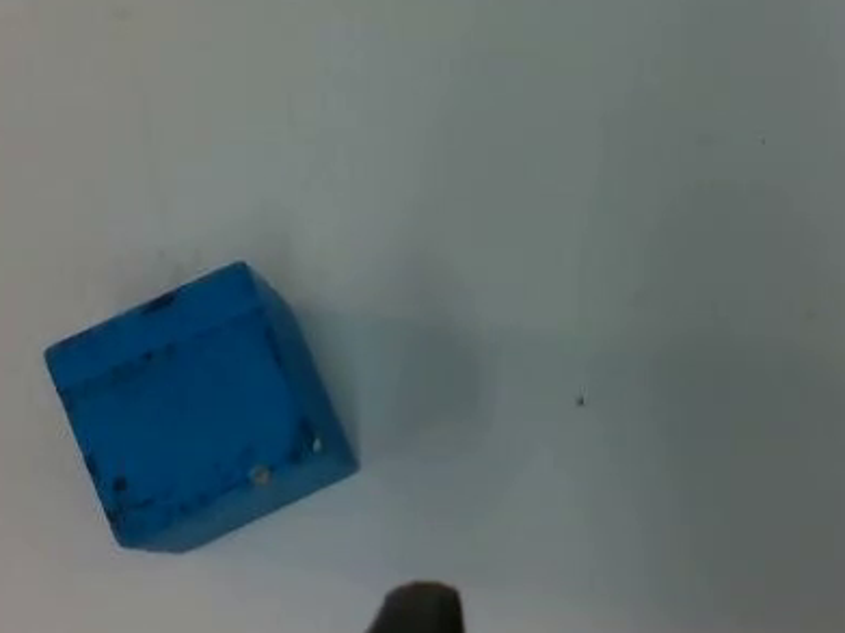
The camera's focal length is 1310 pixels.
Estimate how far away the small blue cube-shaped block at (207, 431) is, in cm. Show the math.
Actual size ≈ 5.9 cm
Endpoints: (149, 302), (248, 521)
Apparent size = √((248 − 149)² + (521 − 302)²) = 240 px
Distance from the camera = focal length × actual size / apparent size = 1310 × 5.9 / 240 = 32.2 cm
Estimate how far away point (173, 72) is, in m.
0.371
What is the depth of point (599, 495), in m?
0.339
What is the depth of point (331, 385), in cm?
34.9
